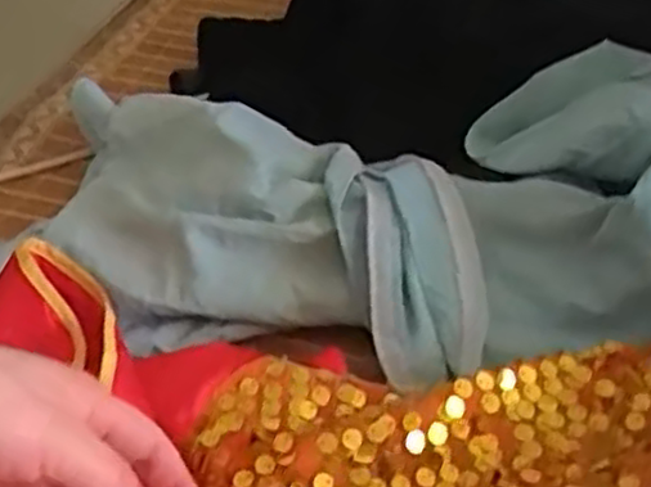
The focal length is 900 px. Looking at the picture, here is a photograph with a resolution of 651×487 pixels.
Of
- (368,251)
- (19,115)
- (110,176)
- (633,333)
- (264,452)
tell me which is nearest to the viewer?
(264,452)

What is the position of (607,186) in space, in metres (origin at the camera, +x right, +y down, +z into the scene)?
(0.147, -0.030, 0.475)

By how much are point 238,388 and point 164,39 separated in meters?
0.43

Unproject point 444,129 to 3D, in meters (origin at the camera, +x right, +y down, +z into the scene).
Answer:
(0.099, -0.096, 0.755)

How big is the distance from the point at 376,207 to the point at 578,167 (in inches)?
4.31

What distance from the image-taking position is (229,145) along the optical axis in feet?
1.67

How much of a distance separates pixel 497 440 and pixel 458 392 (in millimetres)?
25

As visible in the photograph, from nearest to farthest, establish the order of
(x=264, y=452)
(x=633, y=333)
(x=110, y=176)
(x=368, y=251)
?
(x=264, y=452)
(x=633, y=333)
(x=368, y=251)
(x=110, y=176)

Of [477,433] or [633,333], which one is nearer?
[477,433]

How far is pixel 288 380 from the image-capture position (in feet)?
1.34

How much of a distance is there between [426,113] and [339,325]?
32.1 cm

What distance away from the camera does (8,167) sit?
2.070 ft

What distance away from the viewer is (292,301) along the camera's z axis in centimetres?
48.2

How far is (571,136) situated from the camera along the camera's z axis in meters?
0.48

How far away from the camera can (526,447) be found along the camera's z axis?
0.38 meters

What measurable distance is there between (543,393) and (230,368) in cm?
14.1

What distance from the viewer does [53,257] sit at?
484 mm

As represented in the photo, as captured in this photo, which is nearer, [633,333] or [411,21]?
[633,333]

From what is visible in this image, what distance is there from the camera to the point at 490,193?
498mm

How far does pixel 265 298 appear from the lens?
0.48 m

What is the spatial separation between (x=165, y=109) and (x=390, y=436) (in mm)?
284

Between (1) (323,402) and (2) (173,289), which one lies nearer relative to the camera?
(1) (323,402)

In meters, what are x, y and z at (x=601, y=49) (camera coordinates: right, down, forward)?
(0.158, -0.111, 0.520)
